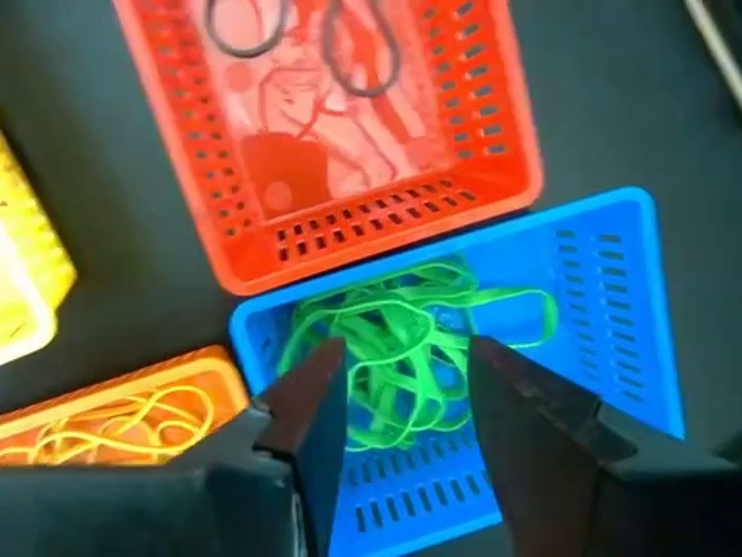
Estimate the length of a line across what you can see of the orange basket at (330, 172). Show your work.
True size ≈ 11.5 cm
Opposite edges: (171, 152), (515, 40)
Size in pixels = √((515 - 171)² + (152 - 40)²) = 362 px
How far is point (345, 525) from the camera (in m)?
0.207
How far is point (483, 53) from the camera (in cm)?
17.2
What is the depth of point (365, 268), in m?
0.169
